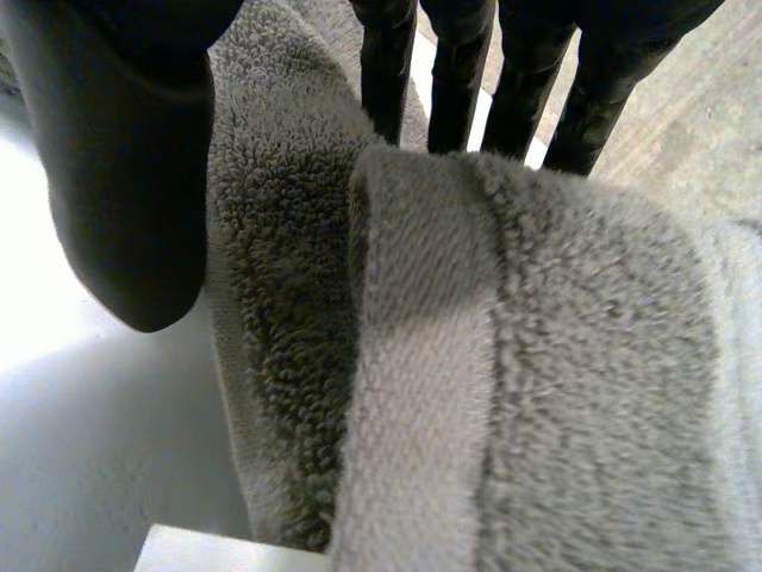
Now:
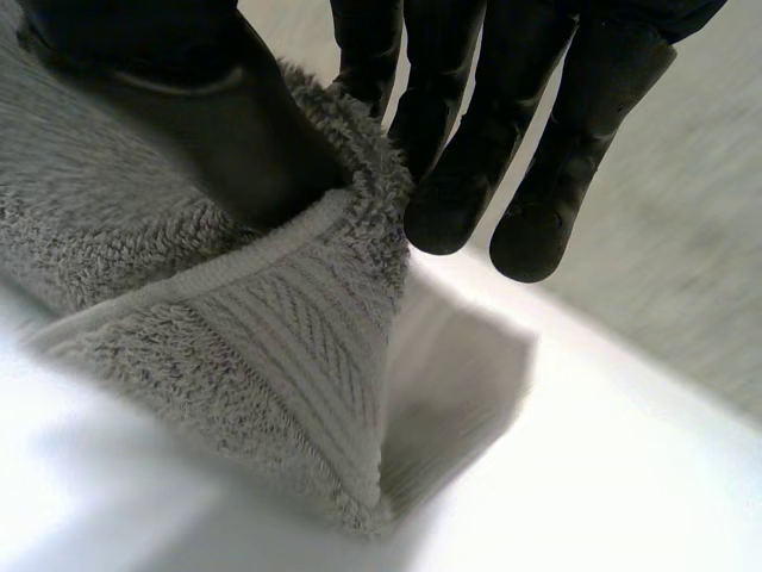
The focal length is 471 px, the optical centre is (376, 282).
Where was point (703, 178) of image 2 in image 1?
out of view
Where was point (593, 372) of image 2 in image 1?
out of view
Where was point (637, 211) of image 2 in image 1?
out of view
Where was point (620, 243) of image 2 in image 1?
out of view
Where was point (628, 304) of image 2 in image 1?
out of view
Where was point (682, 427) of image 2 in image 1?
out of view
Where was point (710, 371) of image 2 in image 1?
out of view
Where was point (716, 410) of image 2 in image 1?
out of view
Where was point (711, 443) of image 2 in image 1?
out of view
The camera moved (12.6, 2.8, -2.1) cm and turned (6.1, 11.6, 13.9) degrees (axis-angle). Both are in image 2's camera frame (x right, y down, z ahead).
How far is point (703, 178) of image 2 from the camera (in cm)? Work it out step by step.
Match in image 1: out of view, so can't triangulate
Depth: about 54.1 cm
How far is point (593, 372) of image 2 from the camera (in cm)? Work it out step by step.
Match in image 1: out of view, so can't triangulate
Depth: about 49.2 cm
